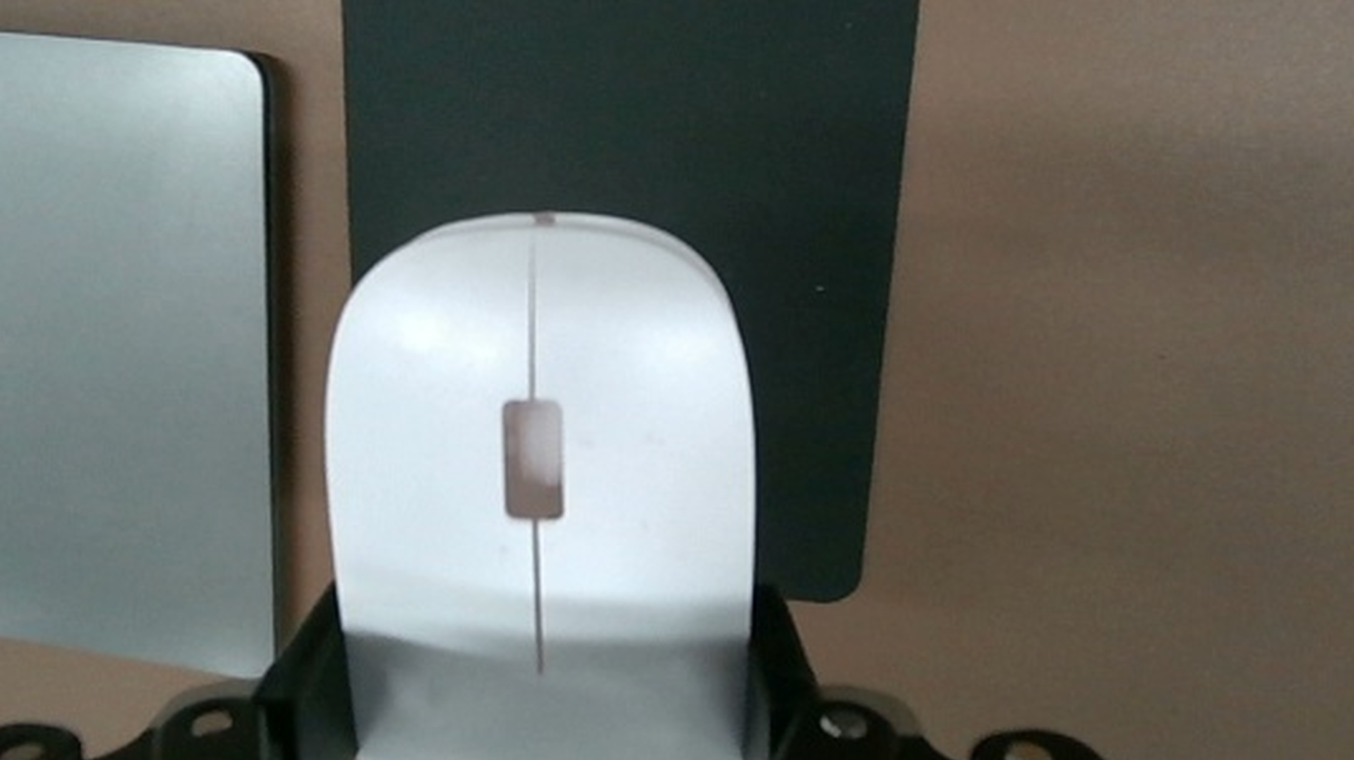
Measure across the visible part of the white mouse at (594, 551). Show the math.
Actual size ≈ 5.7 cm
Edge pixels: (334, 551), (751, 551)
Size in the image = 751 - 334 = 417 px
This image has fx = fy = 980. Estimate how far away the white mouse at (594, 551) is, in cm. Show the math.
Distance from the camera = focal length · actual size / size in the image = 980 · 5.7 / 417 = 13.4 cm
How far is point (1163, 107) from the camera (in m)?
0.263
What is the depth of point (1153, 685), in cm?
30.3
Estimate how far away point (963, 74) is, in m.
0.267
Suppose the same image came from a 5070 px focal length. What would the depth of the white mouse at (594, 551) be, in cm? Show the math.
Distance from the camera = focal length · actual size / size in the image = 5070 · 5.7 / 417 = 69.3 cm
